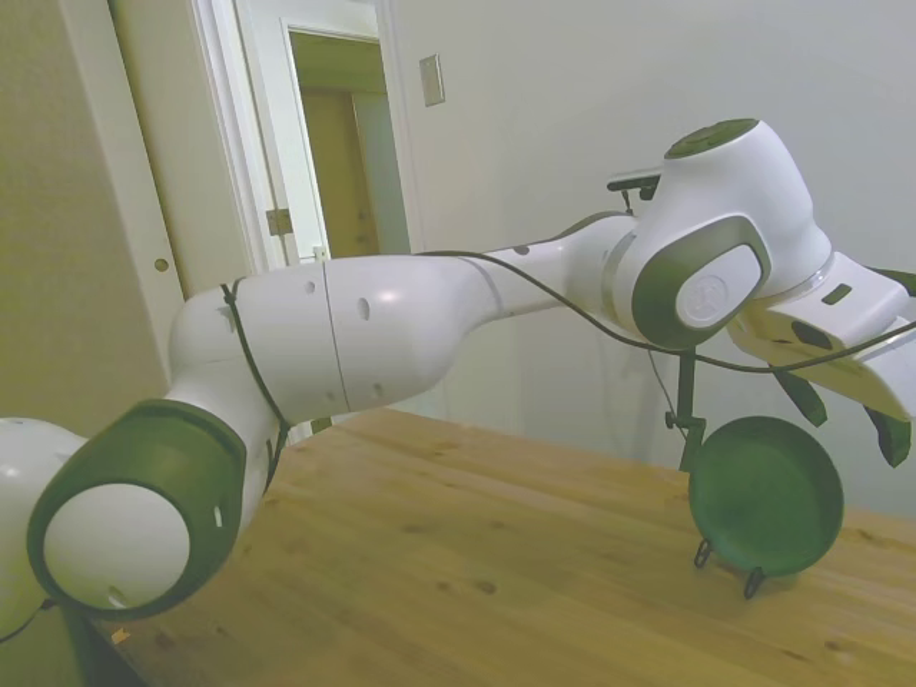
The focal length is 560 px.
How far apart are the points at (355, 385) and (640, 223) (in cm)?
24.5
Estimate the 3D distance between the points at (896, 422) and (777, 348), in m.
0.106
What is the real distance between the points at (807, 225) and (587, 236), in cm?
16.4
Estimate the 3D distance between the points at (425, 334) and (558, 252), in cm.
19.5
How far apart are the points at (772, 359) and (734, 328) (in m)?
0.046
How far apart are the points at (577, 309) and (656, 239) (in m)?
0.125
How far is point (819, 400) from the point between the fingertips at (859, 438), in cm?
4.9
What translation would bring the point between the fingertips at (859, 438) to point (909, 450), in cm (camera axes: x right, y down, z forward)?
0.8, 0.1, -5.1
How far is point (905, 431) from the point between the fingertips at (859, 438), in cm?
6.8
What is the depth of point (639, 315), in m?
0.410
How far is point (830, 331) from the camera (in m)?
0.410
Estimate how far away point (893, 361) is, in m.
0.403
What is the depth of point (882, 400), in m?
0.432
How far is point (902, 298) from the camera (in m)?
0.399
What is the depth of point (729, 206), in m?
0.401
